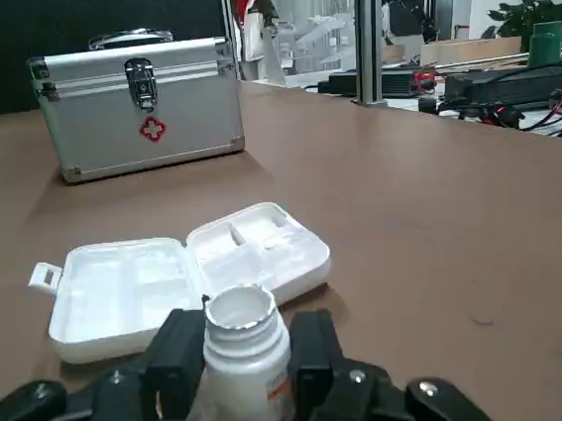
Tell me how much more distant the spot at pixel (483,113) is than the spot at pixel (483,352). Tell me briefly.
The spot at pixel (483,113) sits 0.429 m further back.

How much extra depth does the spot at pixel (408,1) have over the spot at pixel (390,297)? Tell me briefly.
The spot at pixel (408,1) is 1.434 m farther back.

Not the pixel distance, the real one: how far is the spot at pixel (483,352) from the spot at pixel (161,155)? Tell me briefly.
Estimated: 0.450 m.

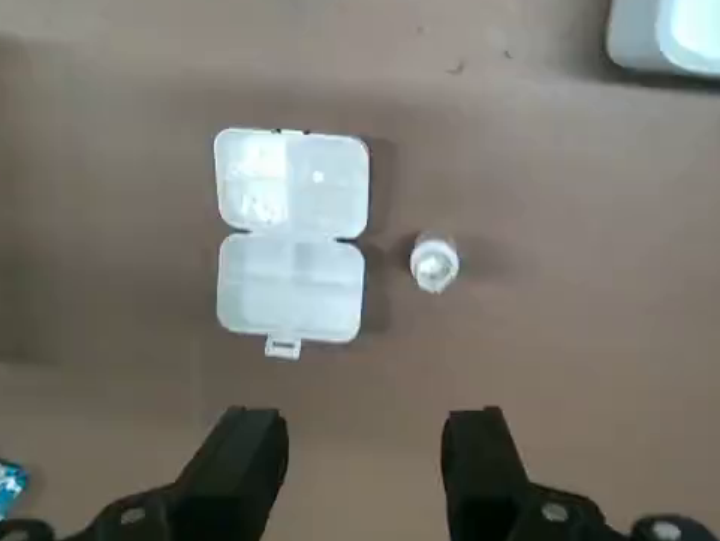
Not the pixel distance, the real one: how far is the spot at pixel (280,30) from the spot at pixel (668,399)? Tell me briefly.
Estimated: 0.406 m.

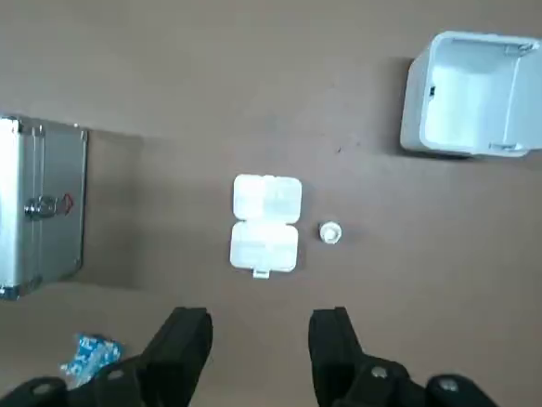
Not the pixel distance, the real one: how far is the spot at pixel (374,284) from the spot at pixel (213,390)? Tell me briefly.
Estimated: 0.350 m.

